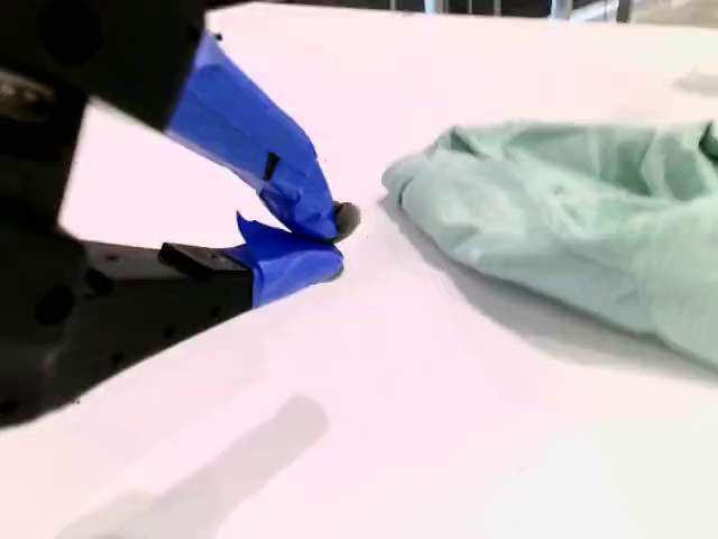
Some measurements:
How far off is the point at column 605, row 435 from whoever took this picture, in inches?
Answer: 5.3 inches, roughly.
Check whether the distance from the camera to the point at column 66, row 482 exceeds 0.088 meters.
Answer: Yes.
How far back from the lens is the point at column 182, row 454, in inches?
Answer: Roughly 5.7 inches from the viewpoint.
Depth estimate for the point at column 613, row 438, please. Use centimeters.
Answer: Depth: 13.3 centimeters.
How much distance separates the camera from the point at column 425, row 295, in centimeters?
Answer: Maybe 19.5 centimeters.
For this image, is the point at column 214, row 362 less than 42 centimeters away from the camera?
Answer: Yes.
